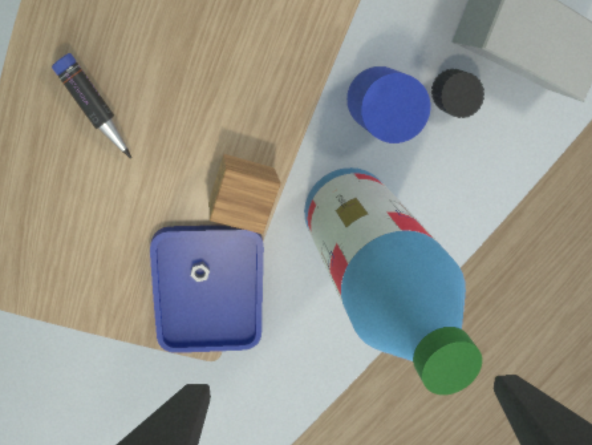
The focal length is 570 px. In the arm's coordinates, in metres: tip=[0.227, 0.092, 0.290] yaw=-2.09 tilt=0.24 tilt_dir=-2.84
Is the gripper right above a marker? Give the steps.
Marker: pixel (89, 100)
Going straight down, the gripper lands at: (259, 148)
Offset right in the picture: about -0.113 m
Offset up in the picture: about 0.050 m
Picture right, in the arm's axes = (cos(yaw), sin(yaw)) = (cos(-2.09), sin(-2.09)) = (-0.496, -0.868)
Picture up, in the arm's axes = (-sin(yaw), cos(yaw)) = (0.868, -0.496)
Move = offset right * picture right + offset up * picture up = -0.113 * (-0.496, -0.868) + 0.050 * (0.868, -0.496) = (0.099, 0.073) m
New position = tip + move = (0.227, 0.092) + (0.099, 0.073) = (0.326, 0.165) m
Length of the move = sqrt(0.099^2 + 0.073^2) = 0.123 m
Lined up (within 0.02 m)? 0.123 >= 0.02, so no
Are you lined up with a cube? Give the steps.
Cube: pixel (243, 194)
Going straight down, the gripper lands at: (259, 148)
Offset right in the picture: about -0.016 m
Offset up in the picture: about -0.021 m
Picture right, in the arm's axes = (cos(yaw), sin(yaw)) = (cos(-2.09), sin(-2.09)) = (-0.496, -0.868)
Picture up, in the arm's axes = (-sin(yaw), cos(yaw)) = (0.868, -0.496)
Move = offset right * picture right + offset up * picture up = -0.016 * (-0.496, -0.868) + (-0.021) * (0.868, -0.496) = (-0.010, 0.024) m
New position = tip + move = (0.227, 0.092) + (-0.010, 0.024) = (0.217, 0.116) m
Length of the move = sqrt((-0.010)^2 + 0.024^2) = 0.026 m
Lined up (within 0.02 m)? 0.026 >= 0.02, so no
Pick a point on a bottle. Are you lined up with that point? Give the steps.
Bottle: pixel (393, 278)
Going straight down, the gripper lands at: (259, 148)
Offset right in the picture: about 0.050 m
Offset up in the picture: about -0.030 m
Picture right, in the arm's axes = (cos(yaw), sin(yaw)) = (cos(-2.09), sin(-2.09)) = (-0.496, -0.868)
Picture up, in the arm's axes = (-sin(yaw), cos(yaw)) = (0.868, -0.496)
Move = offset right * picture right + offset up * picture up = 0.050 * (-0.496, -0.868) + (-0.030) * (0.868, -0.496) = (-0.051, -0.029) m
New position = tip + move = (0.227, 0.092) + (-0.051, -0.029) = (0.176, 0.063) m
Length of the move = sqrt((-0.051)^2 + (-0.029)^2) = 0.059 m
Lined up (within 0.02 m)? 0.059 >= 0.02, so no
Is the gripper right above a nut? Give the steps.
Nut: pixel (202, 275)
Going straight down, the gripper lands at: (259, 148)
Offset right in the picture: about -0.050 m
Offset up in the picture: about -0.093 m
Picture right, in the arm's axes = (cos(yaw), sin(yaw)) = (cos(-2.09), sin(-2.09)) = (-0.496, -0.868)
Picture up, in the arm's axes = (-sin(yaw), cos(yaw)) = (0.868, -0.496)
Move = offset right * picture right + offset up * picture up = -0.050 * (-0.496, -0.868) + (-0.093) * (0.868, -0.496) = (-0.056, 0.090) m
New position = tip + move = (0.227, 0.092) + (-0.056, 0.090) = (0.171, 0.182) m
Length of the move = sqrt((-0.056)^2 + 0.090^2) = 0.106 m
Lined up (within 0.02 m)? 0.106 >= 0.02, so no
